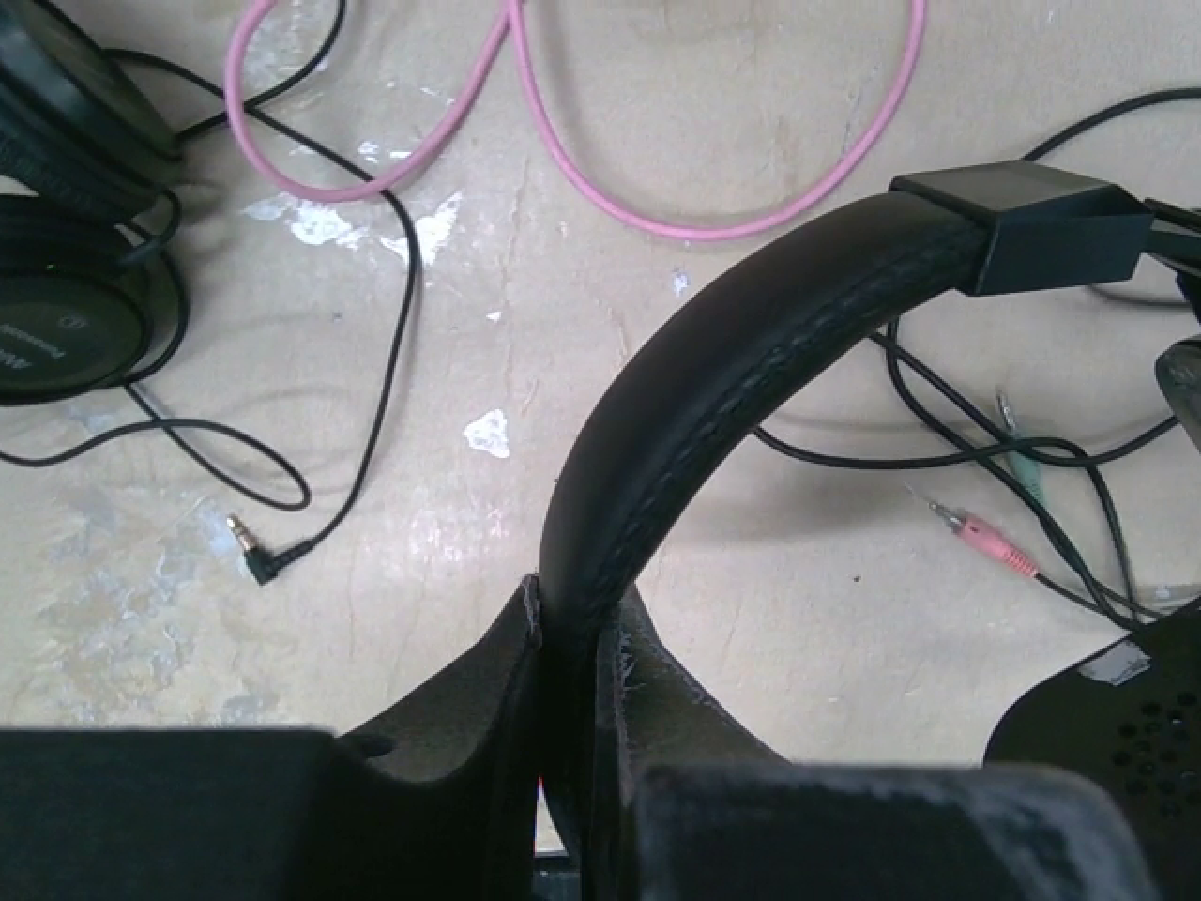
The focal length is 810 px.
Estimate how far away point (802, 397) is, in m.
0.281
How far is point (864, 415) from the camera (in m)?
0.281
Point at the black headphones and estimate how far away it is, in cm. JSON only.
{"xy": [25, 290], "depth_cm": 22.6}
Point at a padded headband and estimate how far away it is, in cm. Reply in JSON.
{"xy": [875, 258], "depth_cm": 10.2}
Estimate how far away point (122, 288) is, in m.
0.246
